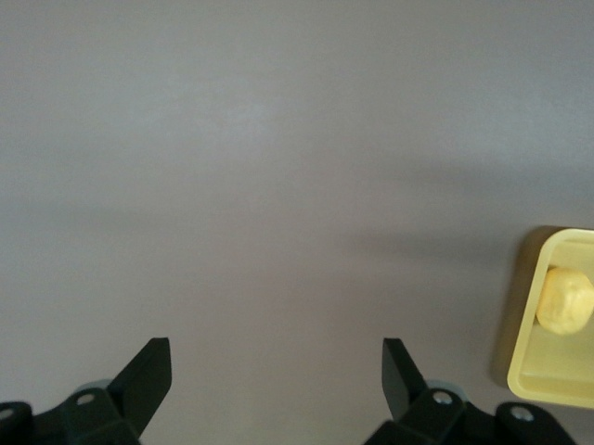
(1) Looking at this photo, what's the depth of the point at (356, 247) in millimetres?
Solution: roughly 515 mm
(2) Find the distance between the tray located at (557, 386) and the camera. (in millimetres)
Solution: roughly 522 mm
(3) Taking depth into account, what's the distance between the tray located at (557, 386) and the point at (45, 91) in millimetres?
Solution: roughly 857 mm
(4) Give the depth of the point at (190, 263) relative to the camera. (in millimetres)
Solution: roughly 549 mm
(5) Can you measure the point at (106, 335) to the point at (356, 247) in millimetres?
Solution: roughly 441 mm
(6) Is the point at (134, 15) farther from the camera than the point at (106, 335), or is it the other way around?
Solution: the point at (106, 335)
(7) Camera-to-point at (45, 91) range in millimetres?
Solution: roughly 513 mm
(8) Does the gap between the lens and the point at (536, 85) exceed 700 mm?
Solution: no
